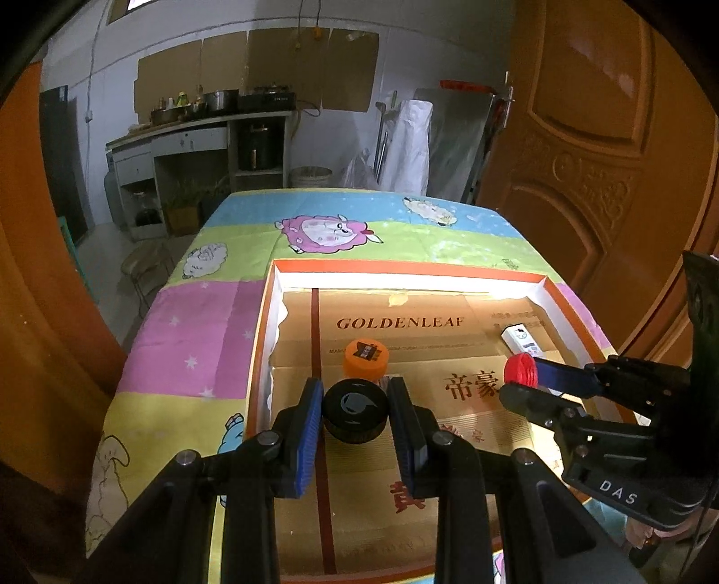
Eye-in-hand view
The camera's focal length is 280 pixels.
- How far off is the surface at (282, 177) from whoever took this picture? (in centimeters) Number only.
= 144.9
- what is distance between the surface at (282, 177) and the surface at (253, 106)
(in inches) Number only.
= 19.1
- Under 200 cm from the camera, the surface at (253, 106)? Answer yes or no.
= yes
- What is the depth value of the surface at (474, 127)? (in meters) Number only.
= 0.985
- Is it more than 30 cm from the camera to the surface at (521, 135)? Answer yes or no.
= yes
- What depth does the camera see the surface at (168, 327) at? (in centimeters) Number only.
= 19.5
